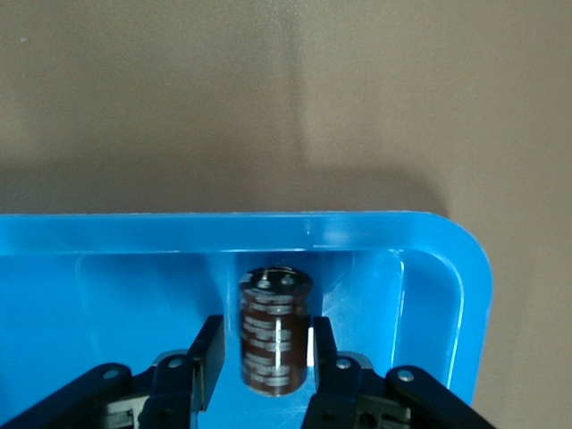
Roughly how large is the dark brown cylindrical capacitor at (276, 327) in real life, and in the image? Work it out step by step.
True size: about 5.2 cm
Edge pixels: (276, 266), (276, 395)
Size in pixels = 395 - 266 = 129 px
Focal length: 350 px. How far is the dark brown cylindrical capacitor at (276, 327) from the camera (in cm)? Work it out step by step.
Depth = focal length * true size / size in pixels = 350 * 5.2 / 129 = 14.1 cm
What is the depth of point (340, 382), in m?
0.11
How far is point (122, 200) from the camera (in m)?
0.15
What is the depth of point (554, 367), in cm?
18.4
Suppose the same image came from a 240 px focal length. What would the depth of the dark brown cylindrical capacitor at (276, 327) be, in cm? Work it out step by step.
Depth = focal length * true size / size in pixels = 240 * 5.2 / 129 = 9.7 cm
